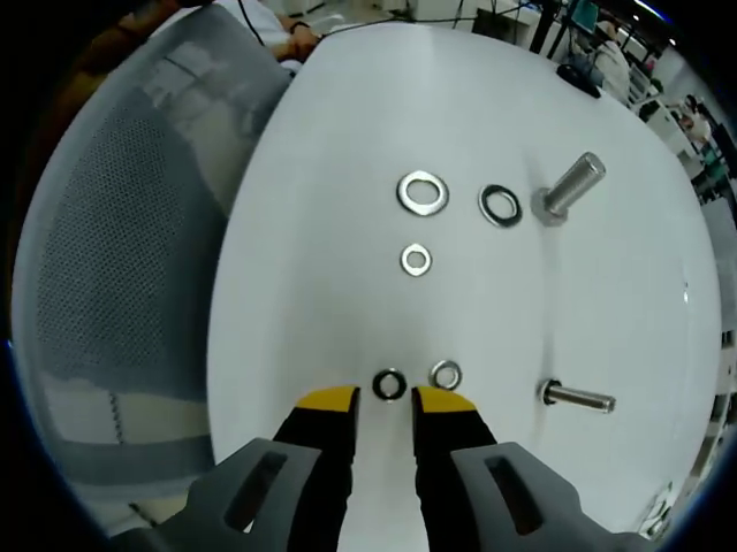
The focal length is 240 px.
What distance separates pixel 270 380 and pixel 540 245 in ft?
0.663

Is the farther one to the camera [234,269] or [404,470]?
[234,269]

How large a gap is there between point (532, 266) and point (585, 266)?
5.9cm

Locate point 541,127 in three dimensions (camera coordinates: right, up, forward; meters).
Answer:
(0.175, 0.164, 0.177)

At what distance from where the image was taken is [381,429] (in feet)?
0.401

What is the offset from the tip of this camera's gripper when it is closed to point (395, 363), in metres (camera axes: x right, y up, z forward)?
(0.006, 0.015, 0.006)

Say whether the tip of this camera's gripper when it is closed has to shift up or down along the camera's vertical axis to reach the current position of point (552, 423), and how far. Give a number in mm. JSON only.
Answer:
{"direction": "down", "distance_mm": 38}

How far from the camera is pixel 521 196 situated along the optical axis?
0.509 ft

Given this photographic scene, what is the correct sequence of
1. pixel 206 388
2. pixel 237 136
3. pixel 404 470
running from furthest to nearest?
pixel 237 136, pixel 206 388, pixel 404 470

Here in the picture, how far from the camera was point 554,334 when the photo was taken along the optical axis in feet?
0.429

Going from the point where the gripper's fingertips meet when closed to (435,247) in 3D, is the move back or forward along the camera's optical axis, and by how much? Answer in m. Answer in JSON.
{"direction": "forward", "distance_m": 0.021}

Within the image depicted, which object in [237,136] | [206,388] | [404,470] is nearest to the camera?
[404,470]

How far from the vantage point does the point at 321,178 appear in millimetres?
162

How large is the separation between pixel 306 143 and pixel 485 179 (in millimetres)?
144

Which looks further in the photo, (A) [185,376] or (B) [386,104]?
(B) [386,104]

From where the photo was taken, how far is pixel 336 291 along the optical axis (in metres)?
0.142

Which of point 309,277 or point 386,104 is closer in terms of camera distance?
point 309,277

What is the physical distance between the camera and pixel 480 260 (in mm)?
144

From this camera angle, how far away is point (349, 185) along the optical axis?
159 millimetres

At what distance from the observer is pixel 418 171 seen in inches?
6.28

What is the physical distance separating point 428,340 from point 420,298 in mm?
25

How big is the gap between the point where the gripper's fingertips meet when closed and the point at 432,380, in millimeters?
28

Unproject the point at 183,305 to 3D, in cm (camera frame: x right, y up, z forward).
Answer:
(-14.1, -1.8, 13.6)

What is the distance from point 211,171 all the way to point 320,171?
0.107 meters

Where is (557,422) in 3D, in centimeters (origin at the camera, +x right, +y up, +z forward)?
(12.8, -10.0, 11.5)

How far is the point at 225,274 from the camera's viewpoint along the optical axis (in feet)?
0.484
